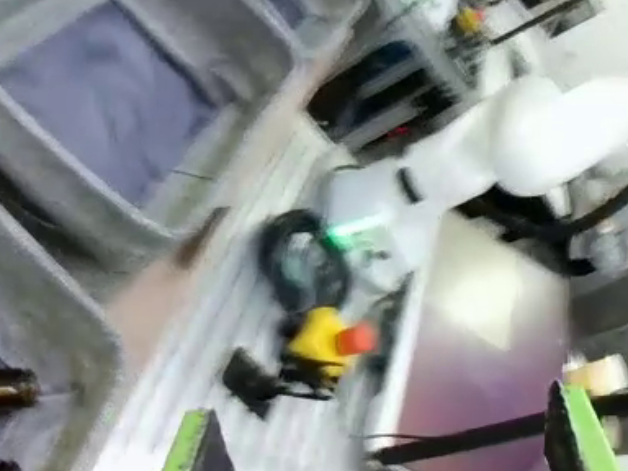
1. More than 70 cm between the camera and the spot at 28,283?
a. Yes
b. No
b
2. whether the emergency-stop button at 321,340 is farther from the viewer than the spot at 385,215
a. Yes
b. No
b
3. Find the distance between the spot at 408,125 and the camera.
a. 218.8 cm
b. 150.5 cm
a
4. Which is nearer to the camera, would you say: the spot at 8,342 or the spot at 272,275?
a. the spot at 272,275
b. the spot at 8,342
b
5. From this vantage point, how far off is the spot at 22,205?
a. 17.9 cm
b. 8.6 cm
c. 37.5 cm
c
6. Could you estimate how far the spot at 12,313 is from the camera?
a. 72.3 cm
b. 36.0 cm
b
